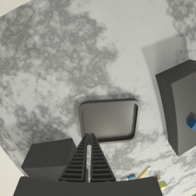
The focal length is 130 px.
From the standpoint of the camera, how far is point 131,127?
0.29 metres

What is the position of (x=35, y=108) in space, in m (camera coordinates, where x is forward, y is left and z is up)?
(0.256, 0.136, -0.022)

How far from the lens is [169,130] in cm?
28.2

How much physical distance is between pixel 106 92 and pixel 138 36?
12.4 cm

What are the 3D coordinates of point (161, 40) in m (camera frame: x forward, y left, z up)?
(0.215, -0.126, 0.115)

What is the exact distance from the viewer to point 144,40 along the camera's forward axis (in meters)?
0.21

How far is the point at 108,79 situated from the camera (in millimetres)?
242

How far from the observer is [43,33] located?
0.20 metres

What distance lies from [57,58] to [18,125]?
195mm

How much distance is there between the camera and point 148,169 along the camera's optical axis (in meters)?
0.35

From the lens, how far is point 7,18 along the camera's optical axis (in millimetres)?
177

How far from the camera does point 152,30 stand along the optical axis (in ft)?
0.68

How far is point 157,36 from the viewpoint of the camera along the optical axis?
0.696 ft

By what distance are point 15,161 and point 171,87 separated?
1.560ft

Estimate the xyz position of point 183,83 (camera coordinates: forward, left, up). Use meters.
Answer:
(0.187, -0.147, 0.025)

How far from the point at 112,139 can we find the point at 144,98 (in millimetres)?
121

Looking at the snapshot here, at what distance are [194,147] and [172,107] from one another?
0.979 ft
